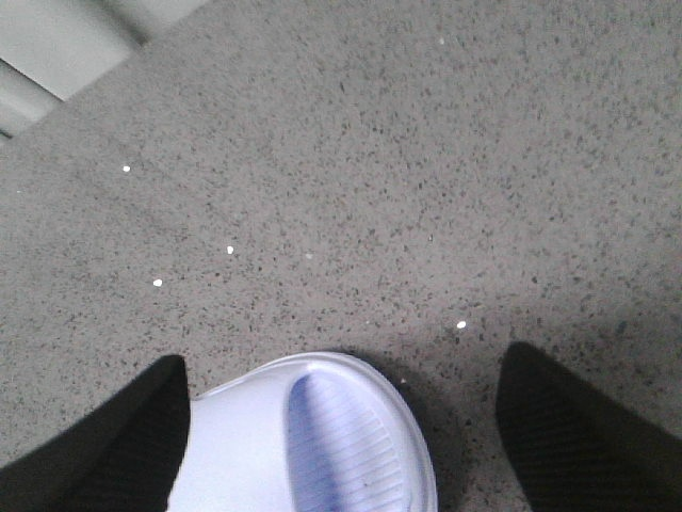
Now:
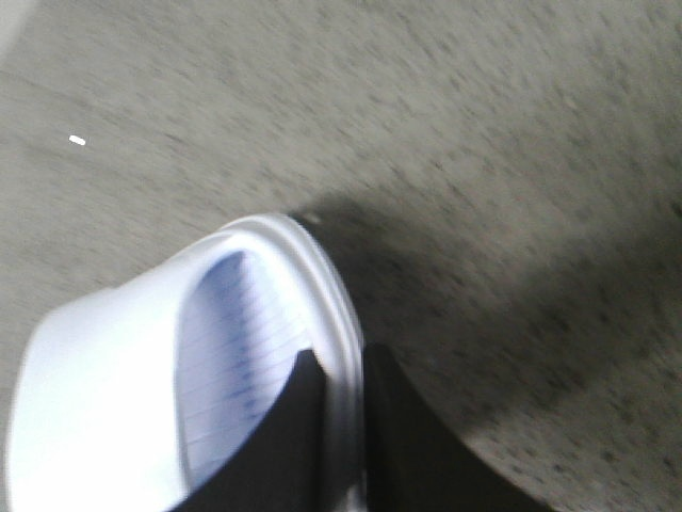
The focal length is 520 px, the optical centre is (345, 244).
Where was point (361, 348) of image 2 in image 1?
on the gripper
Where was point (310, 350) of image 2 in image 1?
moved
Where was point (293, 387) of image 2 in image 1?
on the gripper
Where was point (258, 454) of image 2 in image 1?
on the gripper
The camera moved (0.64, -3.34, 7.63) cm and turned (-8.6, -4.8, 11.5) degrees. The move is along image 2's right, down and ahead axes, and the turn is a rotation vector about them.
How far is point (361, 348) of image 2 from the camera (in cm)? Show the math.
Same point in image 1: it moves with the camera, so can't triangulate
Estimated depth ≈ 11.4 cm
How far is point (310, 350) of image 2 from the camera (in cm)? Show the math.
Same point in image 1: it moved, so can't triangulate
Estimated depth ≈ 11.2 cm
